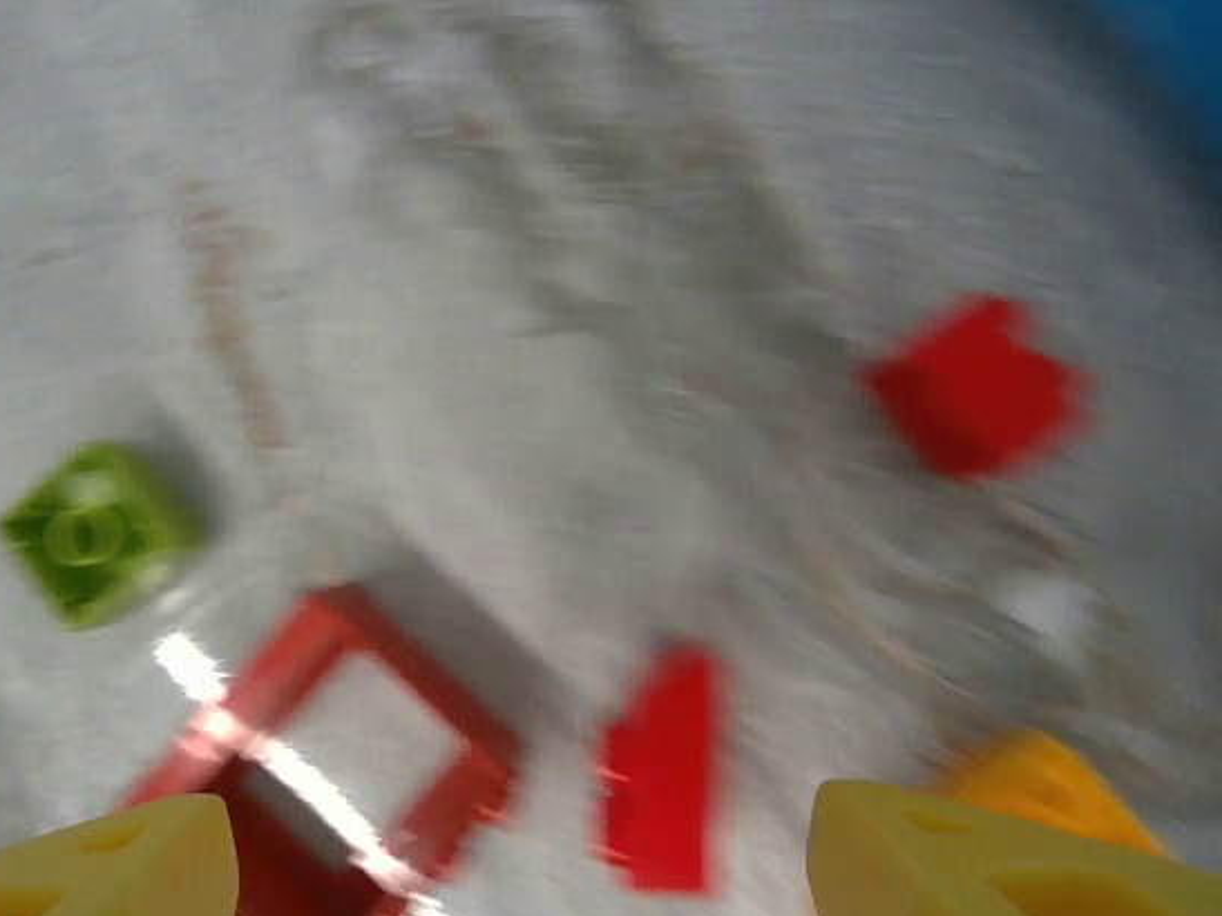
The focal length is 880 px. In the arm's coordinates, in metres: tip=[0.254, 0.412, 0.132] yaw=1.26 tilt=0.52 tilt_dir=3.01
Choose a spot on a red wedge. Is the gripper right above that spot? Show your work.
Red wedge: pixel (664, 769)
Going straight down, the gripper lands at: (566, 683)
Error right in the picture ~ 0.020 m
Error up in the picture ~ -0.014 m
Picture right, in the arm's axes = (cos(yaw), sin(yaw)) = (cos(1.26), sin(1.26)) = (0.306, 0.952)
Picture up, in the arm's axes = (-sin(yaw), cos(yaw)) = (-0.952, 0.306)
Move = error right * picture right + error up * picture up = 0.020 * (0.306, 0.952) + (-0.014) * (-0.952, 0.306) = (0.019, 0.015) m
New position = tip + move = (0.254, 0.412) + (0.019, 0.015) = (0.273, 0.427) m
Distance to move = sqrt(0.019**2 + 0.015**2) = 0.024 m
Lined up (within 0.02 m)? 0.024 >= 0.02, so no
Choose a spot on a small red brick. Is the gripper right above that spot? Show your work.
Small red brick: pixel (972, 380)
Going straight down, the gripper lands at: (566, 683)
Error right in the picture ~ 0.082 m
Error up in the picture ~ 0.062 m
Picture right, in the arm's axes = (cos(yaw), sin(yaw)) = (cos(1.26), sin(1.26)) = (0.306, 0.952)
Picture up, in the arm's axes = (-sin(yaw), cos(yaw)) = (-0.952, 0.306)
Move = error right * picture right + error up * picture up = 0.082 * (0.306, 0.952) + 0.062 * (-0.952, 0.306) = (-0.034, 0.097) m
New position = tip + move = (0.254, 0.412) + (-0.034, 0.097) = (0.220, 0.509) m
Distance to move = sqrt((-0.034)**2 + 0.097**2) = 0.103 m
Lined up (within 0.02 m)? 0.103 >= 0.02, so no
